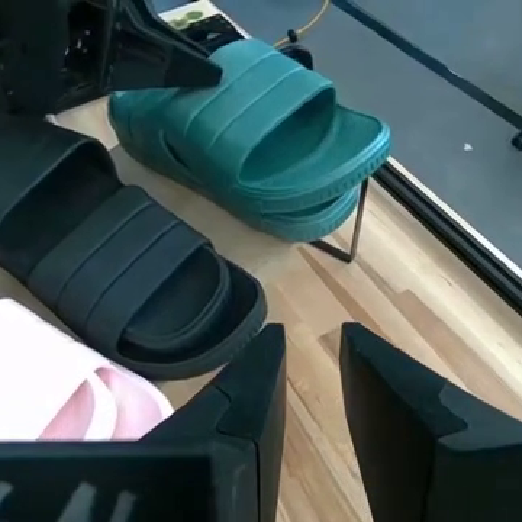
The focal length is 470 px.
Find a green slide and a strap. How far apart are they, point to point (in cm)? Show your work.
Green slide: at (255, 138), depth ≈ 30.6 cm
Strap: at (221, 121), depth ≈ 31.5 cm
Offset in the image plane ≈ 2.7 cm
Depth offset = 31.5 - 30.6 = 0.9 cm
Total distance = √(offset in the image plane² + depth offset²) = √(2.7² + 0.9²) = 2.8 cm
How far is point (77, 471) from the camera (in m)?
0.035
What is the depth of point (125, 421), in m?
0.259
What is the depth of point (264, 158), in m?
0.323
